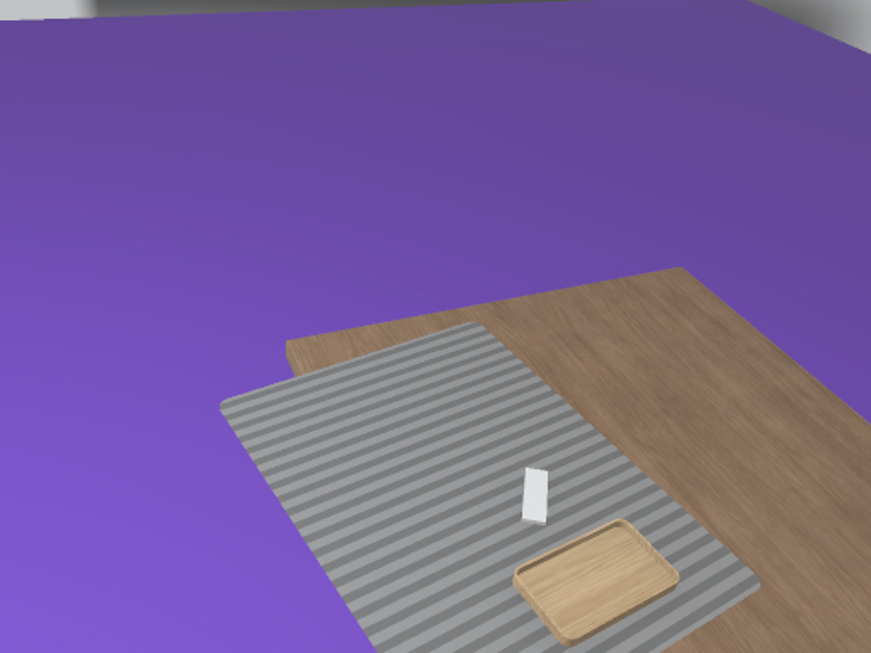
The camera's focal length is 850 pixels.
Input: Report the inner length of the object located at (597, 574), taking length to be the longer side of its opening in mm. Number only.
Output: 129
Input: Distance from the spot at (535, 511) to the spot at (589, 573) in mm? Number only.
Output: 81
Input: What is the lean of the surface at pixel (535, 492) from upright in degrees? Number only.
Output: 90
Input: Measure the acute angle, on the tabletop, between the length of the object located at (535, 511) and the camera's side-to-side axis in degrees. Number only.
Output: 82
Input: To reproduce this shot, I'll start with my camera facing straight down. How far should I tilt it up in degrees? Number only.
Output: 54
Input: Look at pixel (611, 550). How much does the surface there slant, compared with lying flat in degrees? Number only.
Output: 0
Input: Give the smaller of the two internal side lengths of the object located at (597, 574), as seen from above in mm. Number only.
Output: 76
